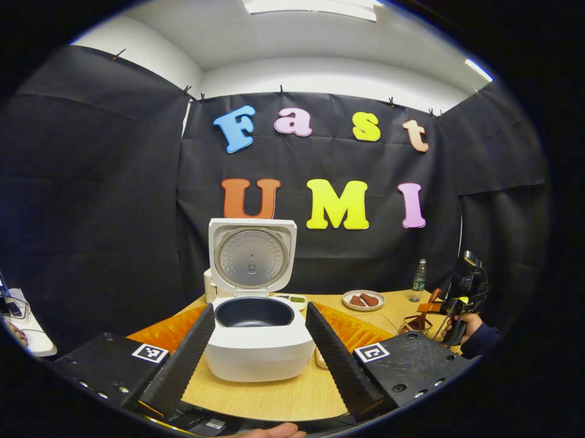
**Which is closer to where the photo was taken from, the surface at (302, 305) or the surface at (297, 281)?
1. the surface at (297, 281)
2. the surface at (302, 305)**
2. the surface at (302, 305)

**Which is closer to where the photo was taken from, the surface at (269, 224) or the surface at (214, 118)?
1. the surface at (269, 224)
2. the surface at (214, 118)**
1. the surface at (269, 224)

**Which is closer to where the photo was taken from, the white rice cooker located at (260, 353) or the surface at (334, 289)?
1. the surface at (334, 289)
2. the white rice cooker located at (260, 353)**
2. the white rice cooker located at (260, 353)

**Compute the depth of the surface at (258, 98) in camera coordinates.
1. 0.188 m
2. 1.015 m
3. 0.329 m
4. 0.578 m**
2. 1.015 m

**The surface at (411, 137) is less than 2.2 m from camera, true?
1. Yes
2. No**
1. Yes

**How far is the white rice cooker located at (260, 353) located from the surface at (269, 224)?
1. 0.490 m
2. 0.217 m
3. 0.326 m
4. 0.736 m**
3. 0.326 m

